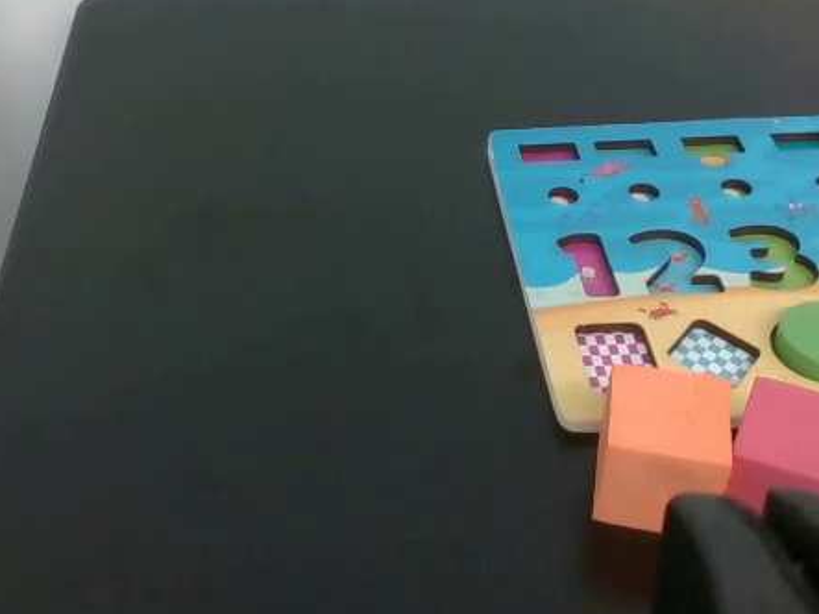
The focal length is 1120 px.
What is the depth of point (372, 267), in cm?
44.1
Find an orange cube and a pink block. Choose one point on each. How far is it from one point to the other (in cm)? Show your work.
Orange cube: at (668, 417), depth ~ 33.6 cm
Pink block: at (803, 439), depth ~ 32.6 cm
Gap across the image ~ 3.6 cm
Depth gap = 33.6 - 32.6 = 1.0 cm
Total distance = sqrt(gap across the image**2 + depth gap**2) = sqrt(3.6**2 + 1.0**2) = 3.7 cm
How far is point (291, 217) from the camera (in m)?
0.468
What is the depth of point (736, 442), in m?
0.327
